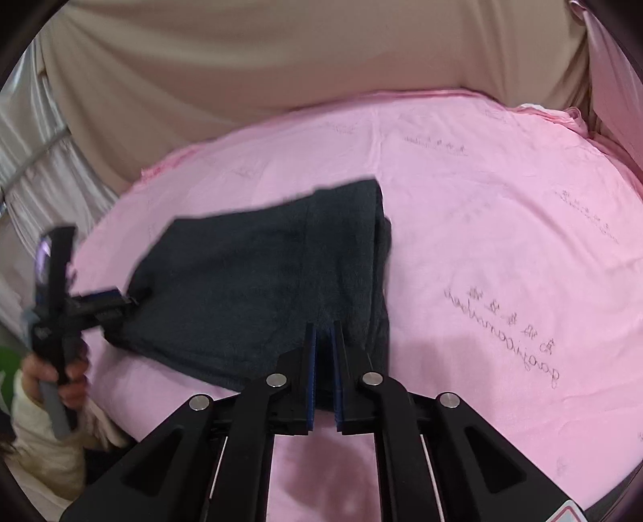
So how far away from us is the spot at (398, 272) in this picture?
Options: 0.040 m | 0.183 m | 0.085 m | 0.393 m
0.183 m
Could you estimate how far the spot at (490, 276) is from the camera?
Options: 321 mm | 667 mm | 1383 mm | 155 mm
155 mm
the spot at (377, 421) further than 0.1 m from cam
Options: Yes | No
No
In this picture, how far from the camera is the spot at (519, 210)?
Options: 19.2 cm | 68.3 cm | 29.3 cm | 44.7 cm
19.2 cm
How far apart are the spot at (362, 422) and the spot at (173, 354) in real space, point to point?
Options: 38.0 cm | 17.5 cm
17.5 cm
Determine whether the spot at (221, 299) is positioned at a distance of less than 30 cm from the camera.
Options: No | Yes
Yes
